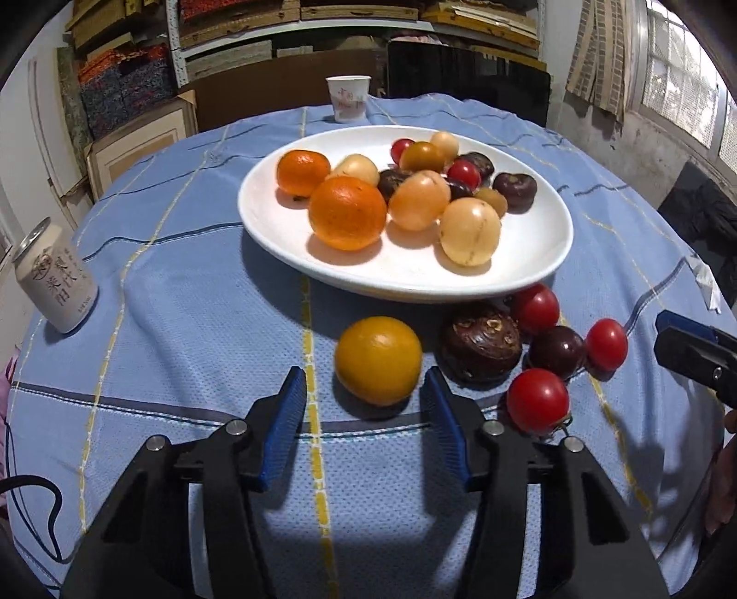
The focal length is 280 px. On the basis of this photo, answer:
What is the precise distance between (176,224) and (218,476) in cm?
25.7

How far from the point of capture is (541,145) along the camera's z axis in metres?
0.359

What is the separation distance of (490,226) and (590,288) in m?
0.104

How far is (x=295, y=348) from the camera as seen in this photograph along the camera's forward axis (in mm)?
142

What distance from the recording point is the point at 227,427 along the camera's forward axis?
0.236ft

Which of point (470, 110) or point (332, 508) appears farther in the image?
point (470, 110)

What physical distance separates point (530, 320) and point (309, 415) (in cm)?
12.0

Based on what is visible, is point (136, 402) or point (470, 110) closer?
point (136, 402)

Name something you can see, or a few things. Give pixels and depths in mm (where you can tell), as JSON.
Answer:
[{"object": "blue checked tablecloth", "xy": [184, 323], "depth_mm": 146}, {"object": "round yellow-orange fruit", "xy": [378, 361], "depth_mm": 105}, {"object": "white paper cup", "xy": [349, 98], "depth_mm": 368}, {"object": "dark brown wrinkled fruit", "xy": [480, 348], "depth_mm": 116}, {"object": "dark purple round fruit", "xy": [556, 351], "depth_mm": 111}, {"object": "white oval plate", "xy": [277, 221]}]

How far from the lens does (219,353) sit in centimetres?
13.7

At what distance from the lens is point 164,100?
788mm

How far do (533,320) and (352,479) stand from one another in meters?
0.117

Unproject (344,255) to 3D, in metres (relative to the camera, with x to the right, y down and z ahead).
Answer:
(-0.012, -0.029, 0.169)

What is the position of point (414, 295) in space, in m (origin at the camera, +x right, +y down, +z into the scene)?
(0.021, -0.003, 0.118)

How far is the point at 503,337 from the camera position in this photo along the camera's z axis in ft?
0.392

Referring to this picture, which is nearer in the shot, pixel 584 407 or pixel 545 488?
pixel 545 488

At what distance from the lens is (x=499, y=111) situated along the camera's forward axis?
1.610 ft

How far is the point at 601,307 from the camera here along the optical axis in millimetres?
151
